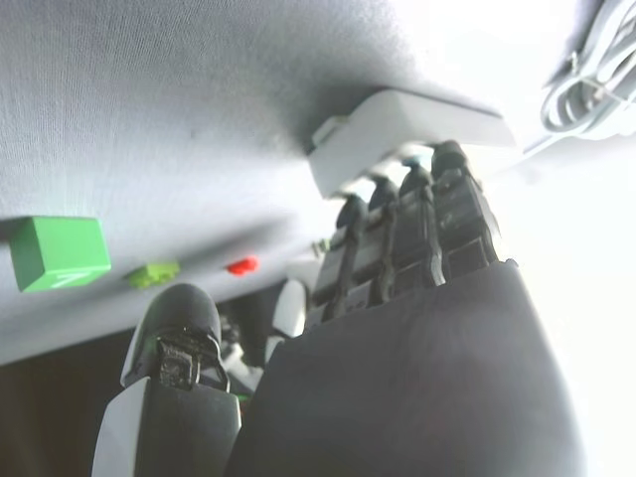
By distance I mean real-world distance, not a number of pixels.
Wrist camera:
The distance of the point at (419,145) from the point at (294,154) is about 7.8 cm.
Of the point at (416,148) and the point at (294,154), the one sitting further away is the point at (294,154).
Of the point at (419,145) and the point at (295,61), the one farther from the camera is the point at (419,145).
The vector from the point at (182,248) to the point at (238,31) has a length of 22.9 cm.
